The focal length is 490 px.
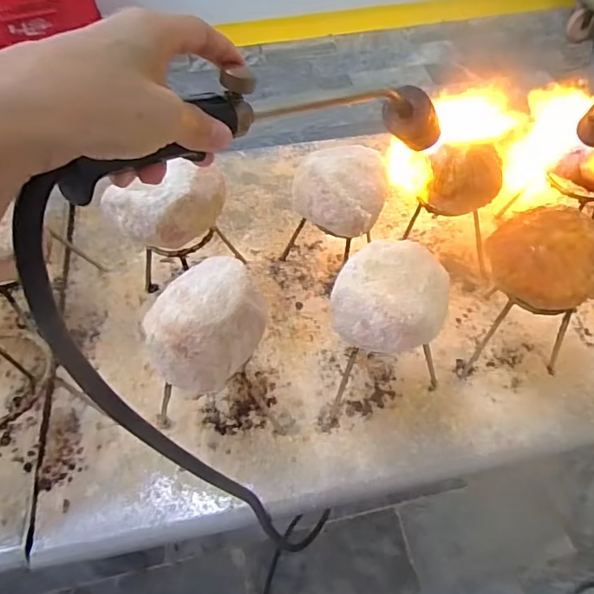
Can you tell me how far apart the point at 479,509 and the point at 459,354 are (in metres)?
0.787

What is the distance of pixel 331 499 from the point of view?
2.039 ft

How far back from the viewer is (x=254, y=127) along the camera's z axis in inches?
96.61

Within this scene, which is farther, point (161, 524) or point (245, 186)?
point (245, 186)

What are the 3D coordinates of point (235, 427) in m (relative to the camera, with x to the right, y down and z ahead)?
(-0.080, 0.173, 0.664)

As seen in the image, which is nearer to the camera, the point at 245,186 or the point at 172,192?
the point at 172,192

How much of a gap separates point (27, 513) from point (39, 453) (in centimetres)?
7.6

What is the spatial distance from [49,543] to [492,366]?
618 millimetres

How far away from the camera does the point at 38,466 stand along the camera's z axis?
0.660 metres

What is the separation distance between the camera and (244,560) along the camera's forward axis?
51.22 inches

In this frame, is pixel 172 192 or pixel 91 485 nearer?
pixel 172 192

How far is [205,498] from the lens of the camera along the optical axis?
62.4 centimetres

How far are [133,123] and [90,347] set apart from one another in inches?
25.50

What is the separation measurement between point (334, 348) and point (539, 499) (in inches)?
36.72

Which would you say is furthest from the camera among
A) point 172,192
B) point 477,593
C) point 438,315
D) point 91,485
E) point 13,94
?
point 477,593

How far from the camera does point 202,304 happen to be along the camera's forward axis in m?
0.469

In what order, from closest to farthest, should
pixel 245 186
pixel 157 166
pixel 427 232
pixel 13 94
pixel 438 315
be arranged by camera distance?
pixel 13 94
pixel 157 166
pixel 438 315
pixel 427 232
pixel 245 186

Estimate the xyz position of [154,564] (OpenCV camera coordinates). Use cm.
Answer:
(-36.0, 68.8, 130.4)

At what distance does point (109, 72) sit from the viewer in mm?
182

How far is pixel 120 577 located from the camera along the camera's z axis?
130.2cm

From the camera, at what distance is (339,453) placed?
2.101ft

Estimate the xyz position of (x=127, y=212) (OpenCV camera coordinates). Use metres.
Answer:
(-0.198, -0.101, 0.589)

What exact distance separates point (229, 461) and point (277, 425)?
0.248 feet
